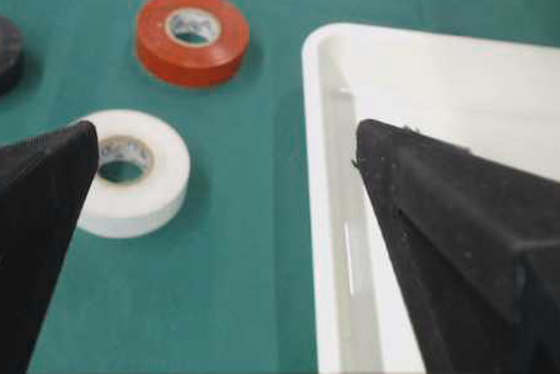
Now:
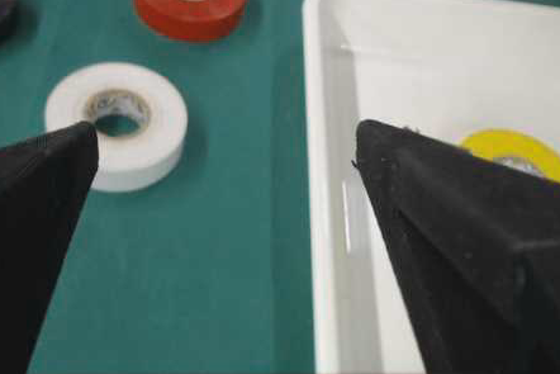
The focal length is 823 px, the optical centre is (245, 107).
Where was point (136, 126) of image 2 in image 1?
[139, 172]
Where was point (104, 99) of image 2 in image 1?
[107, 146]
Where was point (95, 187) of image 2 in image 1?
[99, 233]
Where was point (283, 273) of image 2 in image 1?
[287, 317]
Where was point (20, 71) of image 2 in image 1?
[25, 120]
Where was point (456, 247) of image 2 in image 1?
on the gripper
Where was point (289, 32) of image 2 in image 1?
[289, 76]
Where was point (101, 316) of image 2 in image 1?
[107, 363]
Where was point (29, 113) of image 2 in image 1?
hidden
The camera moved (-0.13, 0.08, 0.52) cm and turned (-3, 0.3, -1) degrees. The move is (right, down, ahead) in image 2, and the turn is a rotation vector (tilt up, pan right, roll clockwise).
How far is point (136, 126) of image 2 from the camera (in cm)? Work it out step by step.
Match in image 1: (139, 172)
Lens distortion: small
Without the rotation = (139, 172) rotated by (3, -0.3, 1) degrees = (134, 127)
Parallax in x = 134 - 136 = -2 px, too small to triangulate
Estimated depth ≈ 45.5 cm
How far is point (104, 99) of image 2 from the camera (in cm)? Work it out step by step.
Match in image 1: (107, 146)
Lens distortion: small
Without the rotation = (107, 146) rotated by (3, -0.3, 1) degrees = (102, 100)
Parallax in x = 102 - 104 = -2 px, too small to triangulate
Estimated depth ≈ 44.6 cm
